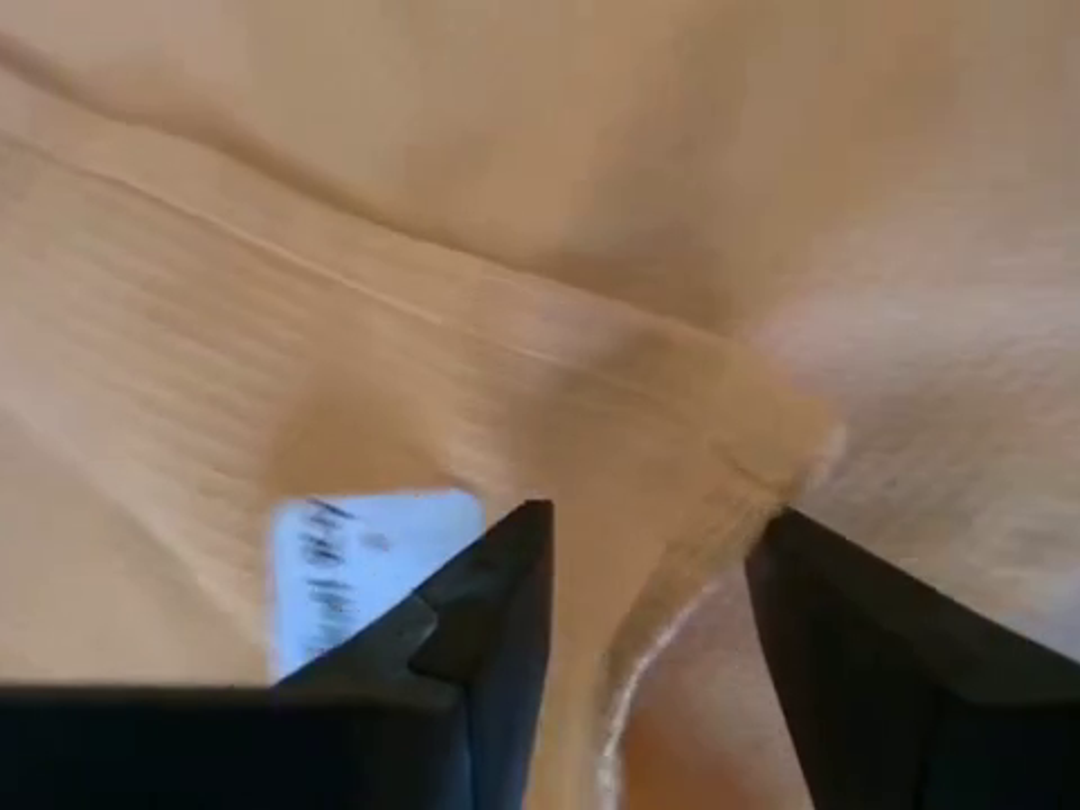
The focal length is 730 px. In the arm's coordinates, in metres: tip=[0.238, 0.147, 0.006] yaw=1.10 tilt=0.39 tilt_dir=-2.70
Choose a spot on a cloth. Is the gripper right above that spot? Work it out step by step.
Cloth: pixel (961, 201)
Going straight down, the gripper lands at: (669, 518)
Offset right in the image: about 0.040 m
Offset up in the image: about 0.049 m
Image right, in the arm's axes = (cos(yaw), sin(yaw)) = (cos(1.10), sin(1.10)) = (0.454, 0.891)
Image up, in the arm's axes = (-sin(yaw), cos(yaw)) = (-0.891, 0.454)
Move = offset right * image right + offset up * image up = 0.040 * (0.454, 0.891) + 0.049 * (-0.891, 0.454) = (-0.025, 0.058) m
Goal = tip + move = (0.238, 0.147) + (-0.025, 0.058) = (0.213, 0.205) m
Distance to move = sqrt((-0.025)^2 + 0.058^2) = 0.063 m
Lined up (within 0.02 m)? 0.063 >= 0.02, so no
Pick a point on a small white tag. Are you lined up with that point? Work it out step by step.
Small white tag: pixel (361, 547)
Going straight down, the gripper lands at: (669, 518)
Offset right in the image: about -0.053 m
Offset up in the image: about -0.008 m
Image right, in the arm's axes = (cos(yaw), sin(yaw)) = (cos(1.10), sin(1.10)) = (0.454, 0.891)
Image up, in the arm's axes = (-sin(yaw), cos(yaw)) = (-0.891, 0.454)
Move = offset right * image right + offset up * image up = -0.053 * (0.454, 0.891) + (-0.008) * (-0.891, 0.454) = (-0.017, -0.051) m
Goal = tip + move = (0.238, 0.147) + (-0.017, -0.051) = (0.221, 0.096) m
Distance to move = sqrt((-0.017)^2 + (-0.051)^2) = 0.054 m
Lined up (within 0.02 m)? 0.054 >= 0.02, so no
